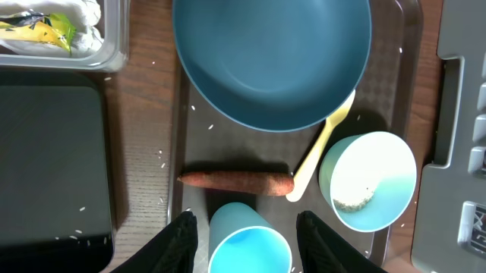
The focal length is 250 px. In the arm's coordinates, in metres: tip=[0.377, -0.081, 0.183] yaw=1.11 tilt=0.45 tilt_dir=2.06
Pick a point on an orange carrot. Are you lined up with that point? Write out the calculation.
Orange carrot: at (270, 184)
Spot straight below the gripper: (198, 151)
Offset right in the image ≈ 0.077 m
Offset up in the image ≈ -0.036 m
Image right, in the arm's axes = (cos(yaw), sin(yaw)) = (cos(1.11), sin(1.11)) = (0.445, 0.896)
Image up, in the arm's axes = (-sin(yaw), cos(yaw)) = (-0.896, 0.445)
Move = offset right × image right + offset up × image up = 0.077 × (0.445, 0.896) + (-0.036) × (-0.896, 0.445) = (0.067, 0.053) m
Goal = tip + move = (0.377, -0.081) + (0.067, 0.053) = (0.444, -0.028) m
Distance to move = √(0.067² + 0.053²) = 0.085 m
Lined up (within 0.02 m)? 0.085 ≥ 0.02, so no
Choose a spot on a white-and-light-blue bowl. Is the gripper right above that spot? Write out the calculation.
White-and-light-blue bowl: at (372, 155)
Spot straight below the gripper: (198, 151)
Offset right in the image ≈ 0.222 m
Offset up in the image ≈ -0.009 m
Image right, in the arm's axes = (cos(yaw), sin(yaw)) = (cos(1.11), sin(1.11)) = (0.445, 0.896)
Image up, in the arm's axes = (-sin(yaw), cos(yaw)) = (-0.896, 0.445)
Move = offset right × image right + offset up × image up = 0.222 × (0.445, 0.896) + (-0.009) × (-0.896, 0.445) = (0.107, 0.195) m
Goal = tip + move = (0.377, -0.081) + (0.107, 0.195) = (0.484, 0.114) m
Distance to move = √(0.107² + 0.195²) = 0.222 m
Lined up (within 0.02 m)? 0.222 ≥ 0.02, so no
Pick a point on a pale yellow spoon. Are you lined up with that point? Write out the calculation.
Pale yellow spoon: at (306, 170)
Spot straight below the gripper: (198, 151)
Offset right in the image ≈ 0.130 m
Offset up in the image ≈ -0.026 m
Image right, in the arm's axes = (cos(yaw), sin(yaw)) = (cos(1.11), sin(1.11)) = (0.445, 0.896)
Image up, in the arm's axes = (-sin(yaw), cos(yaw)) = (-0.896, 0.445)
Move = offset right × image right + offset up × image up = 0.130 × (0.445, 0.896) + (-0.026) × (-0.896, 0.445) = (0.081, 0.105) m
Goal = tip + move = (0.377, -0.081) + (0.081, 0.105) = (0.458, 0.024) m
Distance to move = √(0.081² + 0.105²) = 0.133 m
Lined up (within 0.02 m)? 0.133 ≥ 0.02, so no
